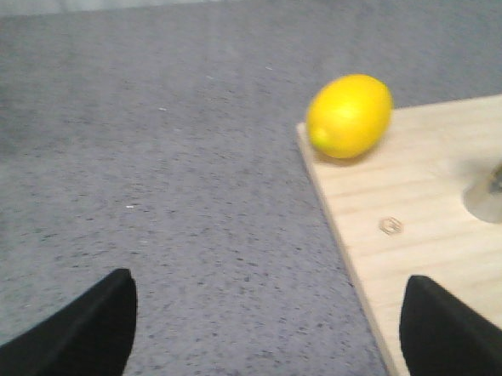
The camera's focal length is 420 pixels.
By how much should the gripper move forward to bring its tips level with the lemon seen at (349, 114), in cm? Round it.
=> 23 cm
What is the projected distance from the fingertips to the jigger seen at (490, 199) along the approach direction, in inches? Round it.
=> 8 in
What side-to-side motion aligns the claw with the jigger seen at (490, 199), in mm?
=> 169 mm to the right
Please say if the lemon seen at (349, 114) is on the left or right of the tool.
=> right
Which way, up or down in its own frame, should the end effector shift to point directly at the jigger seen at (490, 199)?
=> down
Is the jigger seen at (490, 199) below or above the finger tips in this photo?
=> above
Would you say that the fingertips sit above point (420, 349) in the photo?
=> yes
